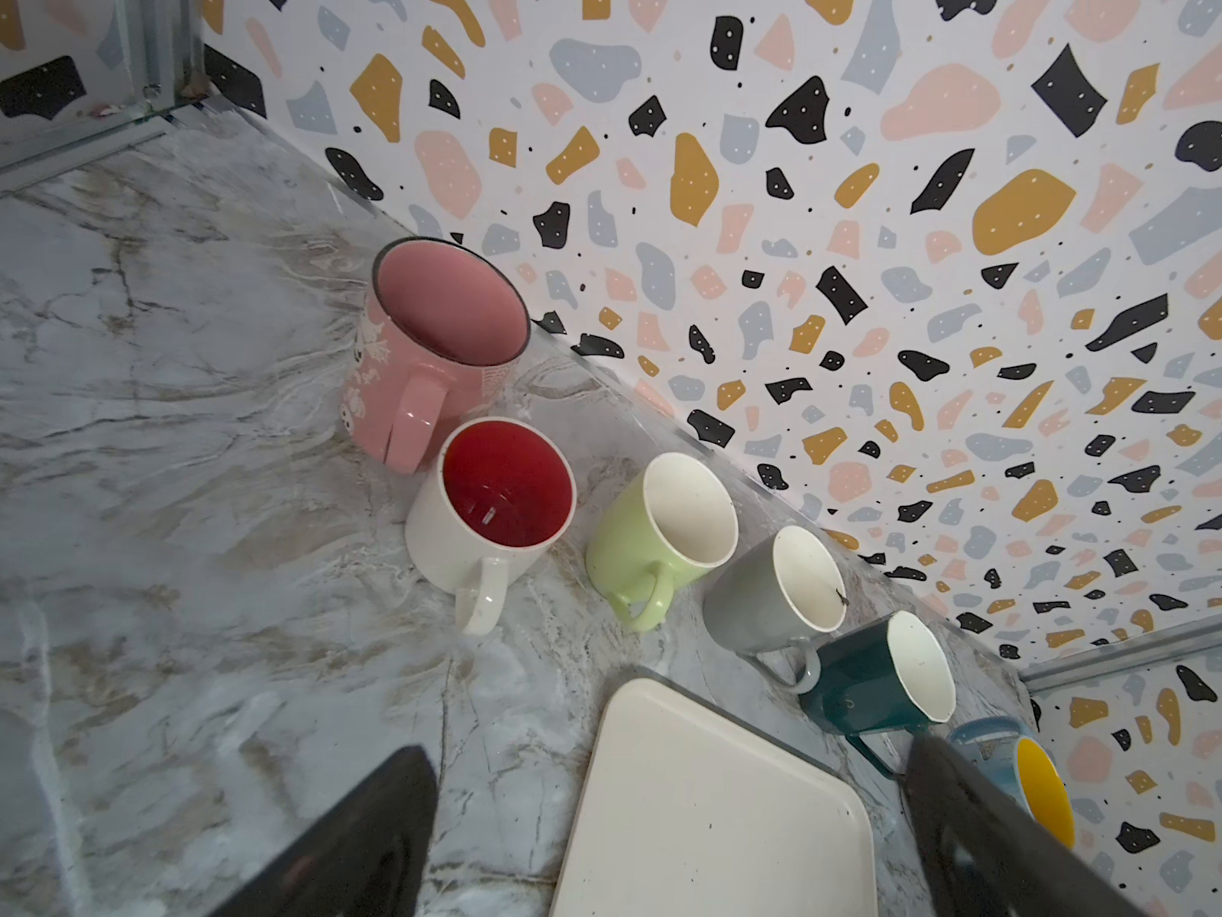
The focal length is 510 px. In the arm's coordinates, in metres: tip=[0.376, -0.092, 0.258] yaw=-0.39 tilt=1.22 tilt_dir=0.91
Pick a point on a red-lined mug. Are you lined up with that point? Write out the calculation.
Red-lined mug: pixel (505, 484)
Where the gripper would land, going straight down: (378, 856)
Offset right in the picture ≈ 0.010 m
Offset up in the picture ≈ 0.201 m
Picture right, in the arm's axes = (cos(yaw), sin(yaw)) = (cos(-0.39), sin(-0.39)) = (0.925, -0.380)
Picture up, in the arm's axes = (-sin(yaw), cos(yaw)) = (0.380, 0.925)
Move = offset right × picture right + offset up × picture up = 0.010 × (0.925, -0.380) + 0.201 × (0.380, 0.925) = (0.086, 0.182) m
Goal = tip + move = (0.376, -0.092) + (0.086, 0.182) = (0.462, 0.090) m
Length of the move = √(0.086² + 0.182²) = 0.201 m
Lined up (within 0.02 m)? 0.201 ≥ 0.02, so no
